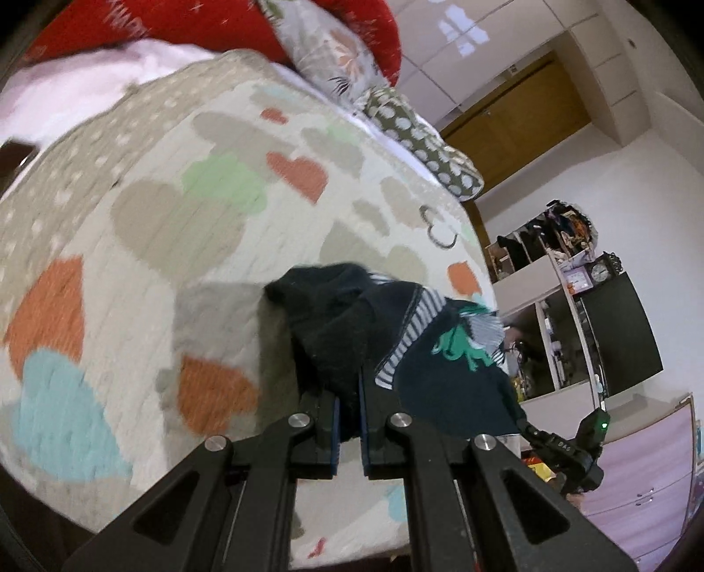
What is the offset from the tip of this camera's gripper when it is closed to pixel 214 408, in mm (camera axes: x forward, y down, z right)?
(23, 41, -90)

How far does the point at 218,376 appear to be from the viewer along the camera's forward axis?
16.5 centimetres

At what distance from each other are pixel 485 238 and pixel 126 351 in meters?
3.014

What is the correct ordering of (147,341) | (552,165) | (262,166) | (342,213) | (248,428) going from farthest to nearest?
(552,165), (342,213), (262,166), (248,428), (147,341)

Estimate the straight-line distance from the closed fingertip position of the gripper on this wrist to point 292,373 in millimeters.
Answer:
91

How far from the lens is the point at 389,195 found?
451 mm

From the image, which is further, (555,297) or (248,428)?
(555,297)

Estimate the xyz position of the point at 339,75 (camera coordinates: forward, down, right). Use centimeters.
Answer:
(47.2, -50.6, -2.2)

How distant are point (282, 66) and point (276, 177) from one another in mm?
465

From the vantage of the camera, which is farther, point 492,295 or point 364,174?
point 492,295

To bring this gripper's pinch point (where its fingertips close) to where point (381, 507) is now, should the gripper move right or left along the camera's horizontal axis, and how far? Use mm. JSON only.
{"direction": "right", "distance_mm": 30}

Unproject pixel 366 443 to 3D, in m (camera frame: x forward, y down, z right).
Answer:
(0.073, 0.045, 0.005)

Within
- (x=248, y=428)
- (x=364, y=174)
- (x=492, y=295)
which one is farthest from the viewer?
(x=492, y=295)

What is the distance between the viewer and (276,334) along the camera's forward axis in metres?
0.212

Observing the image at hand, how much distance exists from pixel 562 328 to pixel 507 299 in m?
0.457

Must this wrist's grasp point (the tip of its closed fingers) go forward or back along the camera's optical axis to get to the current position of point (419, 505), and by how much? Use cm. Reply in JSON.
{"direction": "back", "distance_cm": 8.5}

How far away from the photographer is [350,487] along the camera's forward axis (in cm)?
18.7

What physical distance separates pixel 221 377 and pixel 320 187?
0.266 meters

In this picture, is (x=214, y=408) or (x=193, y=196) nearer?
(x=214, y=408)

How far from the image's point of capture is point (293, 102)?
1.280ft

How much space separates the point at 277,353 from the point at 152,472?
0.135 metres

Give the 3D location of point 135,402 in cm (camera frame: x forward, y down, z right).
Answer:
(12.0, 6.7, -13.4)

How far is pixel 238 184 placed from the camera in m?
0.251

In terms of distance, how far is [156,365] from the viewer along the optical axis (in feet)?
0.459

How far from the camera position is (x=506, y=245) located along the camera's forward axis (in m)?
2.077

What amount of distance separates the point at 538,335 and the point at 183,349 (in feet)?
6.233

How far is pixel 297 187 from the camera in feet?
1.008
